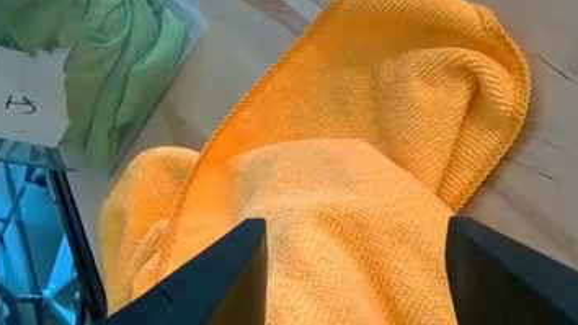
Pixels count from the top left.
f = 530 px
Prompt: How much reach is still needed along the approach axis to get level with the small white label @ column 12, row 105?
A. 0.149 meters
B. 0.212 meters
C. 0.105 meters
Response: B. 0.212 meters

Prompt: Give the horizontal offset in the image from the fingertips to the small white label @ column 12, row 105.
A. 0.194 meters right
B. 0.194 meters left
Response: B. 0.194 meters left

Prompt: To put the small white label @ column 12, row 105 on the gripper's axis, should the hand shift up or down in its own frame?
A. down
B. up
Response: A. down

